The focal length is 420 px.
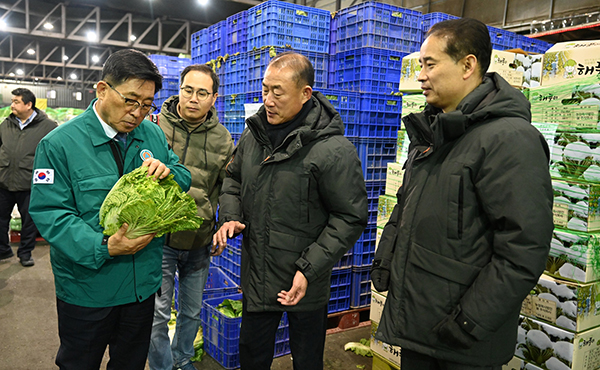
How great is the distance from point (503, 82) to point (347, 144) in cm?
80

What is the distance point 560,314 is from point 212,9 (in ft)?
28.9

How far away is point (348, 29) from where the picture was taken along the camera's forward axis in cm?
396

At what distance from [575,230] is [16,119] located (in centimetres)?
628

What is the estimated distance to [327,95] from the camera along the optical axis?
3.65 metres

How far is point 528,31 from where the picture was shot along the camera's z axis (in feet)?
20.9

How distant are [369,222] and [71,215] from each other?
9.09 ft

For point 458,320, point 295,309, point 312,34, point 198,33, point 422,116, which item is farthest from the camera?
point 198,33

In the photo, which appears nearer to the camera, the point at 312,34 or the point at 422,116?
the point at 422,116

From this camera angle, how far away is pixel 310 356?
223 centimetres

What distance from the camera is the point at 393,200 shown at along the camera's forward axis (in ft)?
10.3

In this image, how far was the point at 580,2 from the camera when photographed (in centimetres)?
568

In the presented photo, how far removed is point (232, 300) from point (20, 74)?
2165 cm

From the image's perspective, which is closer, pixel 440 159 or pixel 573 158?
pixel 440 159

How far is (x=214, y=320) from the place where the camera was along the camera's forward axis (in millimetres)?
3305

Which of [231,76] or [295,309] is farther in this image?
[231,76]

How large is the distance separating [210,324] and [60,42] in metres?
11.6

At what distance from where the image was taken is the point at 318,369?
2.27 m

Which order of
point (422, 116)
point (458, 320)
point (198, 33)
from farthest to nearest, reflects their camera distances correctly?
point (198, 33), point (422, 116), point (458, 320)

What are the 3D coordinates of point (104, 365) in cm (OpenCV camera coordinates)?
(-152, 140, 328)

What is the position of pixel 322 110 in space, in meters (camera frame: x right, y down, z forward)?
(0.12, -0.40, 2.27)

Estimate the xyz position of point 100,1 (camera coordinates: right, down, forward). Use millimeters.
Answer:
(-4121, -3791, 8727)

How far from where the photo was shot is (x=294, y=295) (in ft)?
6.77
